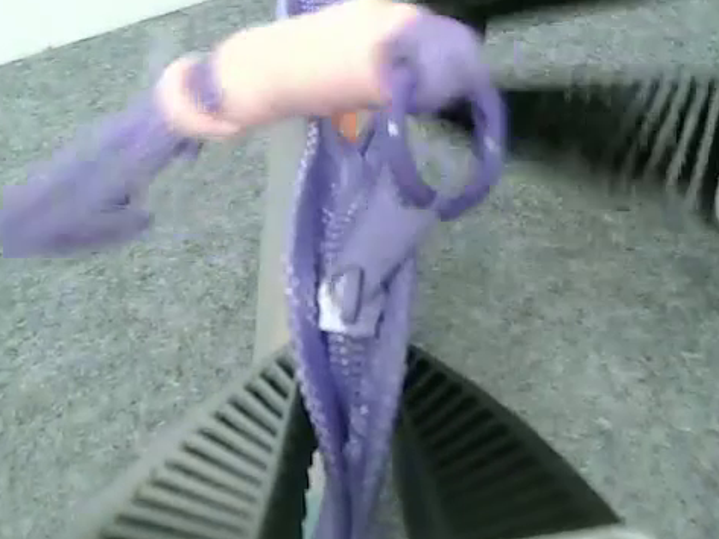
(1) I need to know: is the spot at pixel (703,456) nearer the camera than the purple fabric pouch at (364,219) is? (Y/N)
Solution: N.
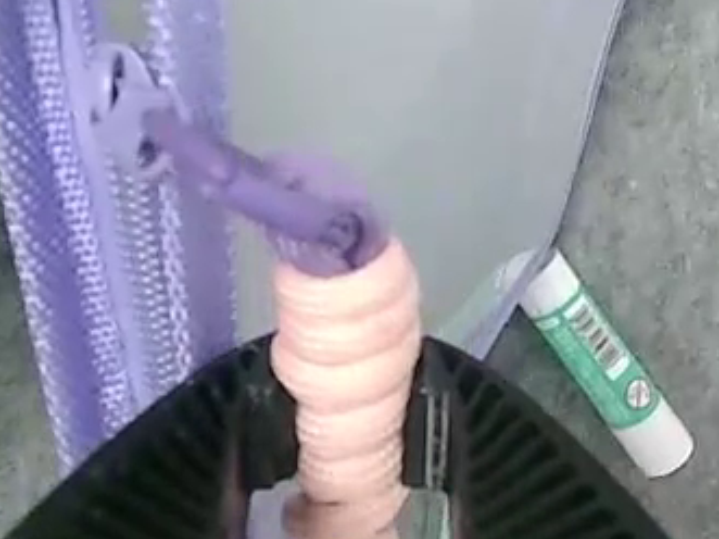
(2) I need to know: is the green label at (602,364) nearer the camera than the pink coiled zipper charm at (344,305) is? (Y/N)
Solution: N.
